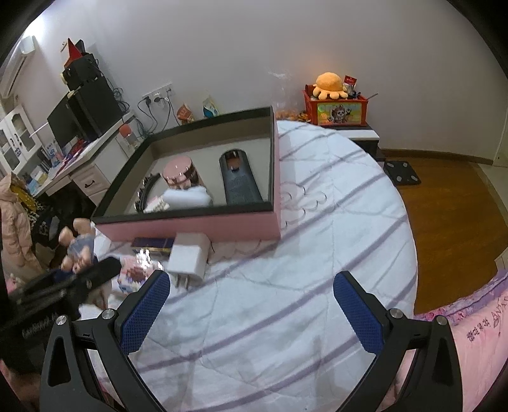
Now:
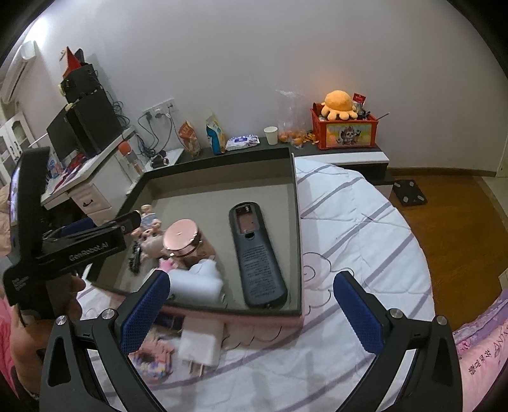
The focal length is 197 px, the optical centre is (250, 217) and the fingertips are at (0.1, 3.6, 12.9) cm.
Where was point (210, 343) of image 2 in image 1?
[195, 254]
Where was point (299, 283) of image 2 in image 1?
[270, 184]
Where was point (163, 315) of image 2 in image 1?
[157, 241]
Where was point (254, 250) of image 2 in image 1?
[238, 179]
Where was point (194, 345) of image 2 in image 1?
[181, 258]
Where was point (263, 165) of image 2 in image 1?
[249, 124]
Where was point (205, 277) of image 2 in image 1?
[196, 192]
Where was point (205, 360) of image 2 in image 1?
[190, 269]
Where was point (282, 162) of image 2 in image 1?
[265, 119]
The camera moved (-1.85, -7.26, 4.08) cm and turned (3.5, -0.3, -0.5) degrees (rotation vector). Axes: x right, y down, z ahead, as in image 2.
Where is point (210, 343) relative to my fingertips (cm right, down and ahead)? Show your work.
In image 1: (195, 254)
Lens distortion: too large to triangulate
Estimated depth ≈ 15.8 cm
Right of the camera ≈ -3.9 cm
Down from the camera ≈ 12.2 cm
Offset = (right, down, depth) - fingertips = (-3.9, 12.2, 15.8) - (0.1, 3.6, 12.9) = (-4.0, 8.6, 2.9) cm
Would closing now pinch that exact spot? no
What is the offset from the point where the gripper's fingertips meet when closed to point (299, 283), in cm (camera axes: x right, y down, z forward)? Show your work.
In image 1: (270, 184)
Lens distortion: small
Without the rotation = (270, 184) rotated by (-3.5, 0.3, 0.5) degrees = (271, 196)
Disparity in y = 196 - 283 = -87 px
Pixels from centre = 196 - 217 = -21 px
Depth = (focal length * move down - pixels from centre * move ahead) / disparity = (197 * (-7.26) - (-21) * 4.08) / (-87) = (-1430.22 - (-85.68)) / (-87) = -1344.54 / (-87) = 15.5 cm
Right of the camera ≈ 4.1 cm
Down from the camera ≈ 5.5 cm
Offset = (right, down, depth) - fingertips = (4.1, 5.5, 15.5) - (0.1, 3.6, 12.9) = (4.0, 1.9, 2.6) cm
Would closing now pinch that exact spot? no
